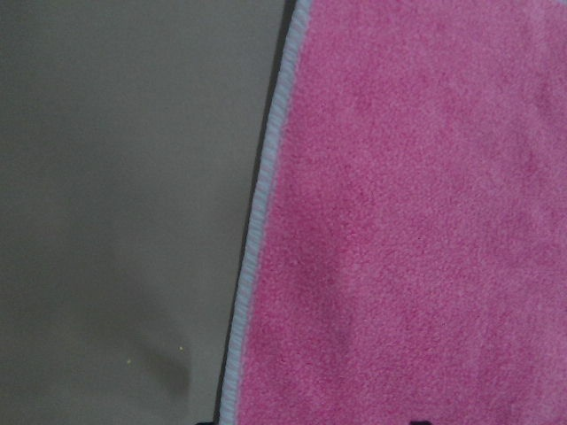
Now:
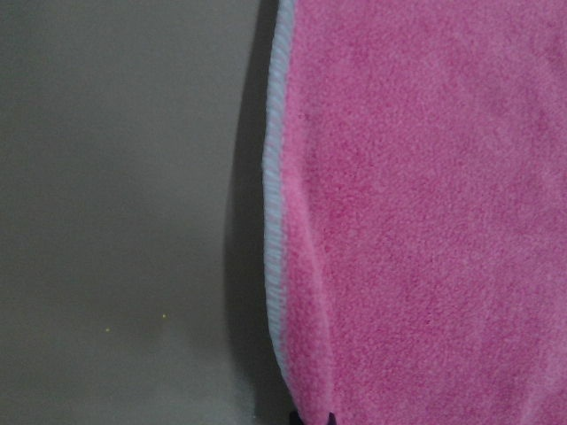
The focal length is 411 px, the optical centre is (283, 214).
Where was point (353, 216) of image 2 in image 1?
[356, 251]
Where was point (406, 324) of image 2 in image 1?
[406, 352]
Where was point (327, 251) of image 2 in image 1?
[331, 284]
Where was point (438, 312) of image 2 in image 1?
[436, 341]
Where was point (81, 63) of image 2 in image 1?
[109, 113]
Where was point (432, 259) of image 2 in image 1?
[430, 291]
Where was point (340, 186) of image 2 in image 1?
[345, 223]
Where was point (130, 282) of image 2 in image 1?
[150, 314]
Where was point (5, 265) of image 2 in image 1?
[35, 298]
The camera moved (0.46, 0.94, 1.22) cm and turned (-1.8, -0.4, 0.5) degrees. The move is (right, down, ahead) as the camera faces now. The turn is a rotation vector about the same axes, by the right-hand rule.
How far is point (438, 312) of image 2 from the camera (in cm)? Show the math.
In image 1: (436, 341)
Lens distortion: small
Corrected for the turn = (436, 341) rotated by (1.8, 0.4, -0.5) degrees = (439, 326)
Disparity in y = 326 − 312 = 14 px
Pixels from centre = 326 − 214 = 112 px
Depth = (focal length × move down − pixels from centre × move ahead) ÷ disparity = (411 × 0.94 − 112 × 1.22) ÷ 14 = (386.34 − 136.64) ÷ 14 = 249.7 ÷ 14 = 17.8 cm
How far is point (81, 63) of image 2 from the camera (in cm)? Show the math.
In image 1: (109, 113)
Lens distortion: small
Corrected for the turn = (109, 113) rotated by (1.8, 0.4, -0.5) degrees = (110, 101)
Disparity in y = 101 − 63 = 38 px
Pixels from centre = 101 − 214 = -113 px
Depth = (focal length × move down − pixels from centre × move ahead) ÷ disparity = (411 × 0.94 − (-113) × 1.22) ÷ 38 = (386.34 − (-137.86)) ÷ 38 = 524.2 ÷ 38 = 13.8 cm
